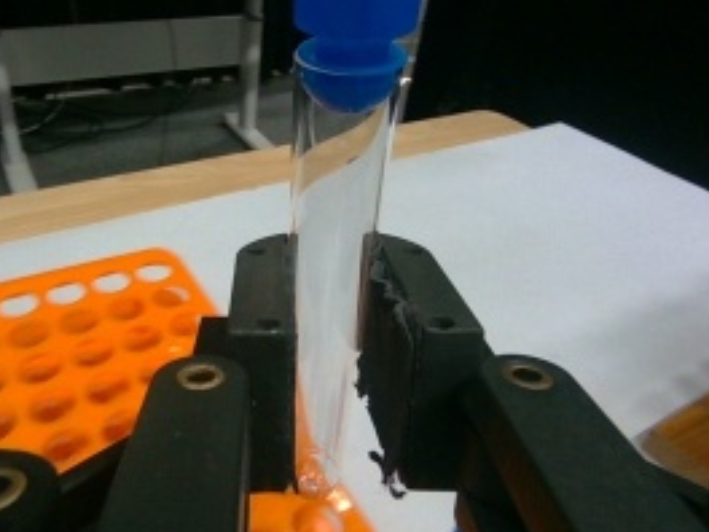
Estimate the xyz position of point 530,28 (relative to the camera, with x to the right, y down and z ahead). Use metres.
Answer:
(0.377, -0.519, 1.334)

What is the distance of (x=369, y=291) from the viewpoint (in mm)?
90

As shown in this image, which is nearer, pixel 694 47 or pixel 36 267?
pixel 36 267

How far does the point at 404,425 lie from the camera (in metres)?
0.080

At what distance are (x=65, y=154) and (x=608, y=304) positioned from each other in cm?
171.2

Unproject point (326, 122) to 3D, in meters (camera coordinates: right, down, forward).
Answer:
(-0.003, -0.017, 0.068)

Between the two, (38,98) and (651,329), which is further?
(38,98)

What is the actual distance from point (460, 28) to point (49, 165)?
1.216 metres

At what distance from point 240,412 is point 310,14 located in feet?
0.145

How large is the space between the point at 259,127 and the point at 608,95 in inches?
47.55

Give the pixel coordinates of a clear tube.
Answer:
[337, 267]

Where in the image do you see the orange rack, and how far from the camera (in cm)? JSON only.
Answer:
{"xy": [52, 347], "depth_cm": 24.0}

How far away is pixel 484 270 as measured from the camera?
432 mm

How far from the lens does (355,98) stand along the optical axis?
0.215 ft

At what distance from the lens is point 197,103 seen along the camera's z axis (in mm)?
2164

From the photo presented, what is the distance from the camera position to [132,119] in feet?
6.468

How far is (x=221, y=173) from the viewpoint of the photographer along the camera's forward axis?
1.724 ft

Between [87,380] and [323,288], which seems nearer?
[323,288]

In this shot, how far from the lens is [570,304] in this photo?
16.36 inches
